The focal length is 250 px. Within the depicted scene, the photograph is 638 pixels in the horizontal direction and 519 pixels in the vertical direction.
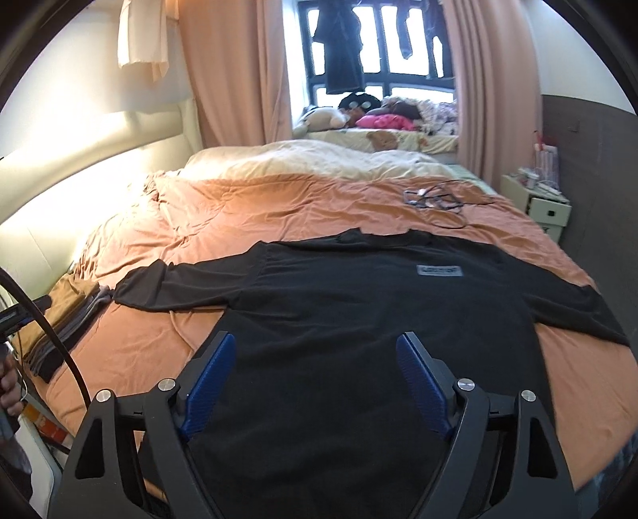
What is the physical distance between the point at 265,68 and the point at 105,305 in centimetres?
157.7

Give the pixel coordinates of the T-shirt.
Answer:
(339, 311)

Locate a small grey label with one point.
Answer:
(438, 270)

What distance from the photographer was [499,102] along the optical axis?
3.517ft

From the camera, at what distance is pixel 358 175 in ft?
3.095

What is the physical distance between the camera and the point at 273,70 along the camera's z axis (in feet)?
3.979

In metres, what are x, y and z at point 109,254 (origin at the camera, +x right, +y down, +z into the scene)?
(-0.739, -0.048, 0.657)

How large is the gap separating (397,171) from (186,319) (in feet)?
3.022

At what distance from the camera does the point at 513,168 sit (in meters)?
1.306

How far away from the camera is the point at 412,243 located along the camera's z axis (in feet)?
1.816

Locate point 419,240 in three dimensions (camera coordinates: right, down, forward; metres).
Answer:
(0.238, -0.066, 0.554)

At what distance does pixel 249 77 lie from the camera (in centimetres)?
125.6

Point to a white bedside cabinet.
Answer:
(538, 203)

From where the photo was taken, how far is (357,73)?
1496mm

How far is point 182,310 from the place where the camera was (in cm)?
44.5
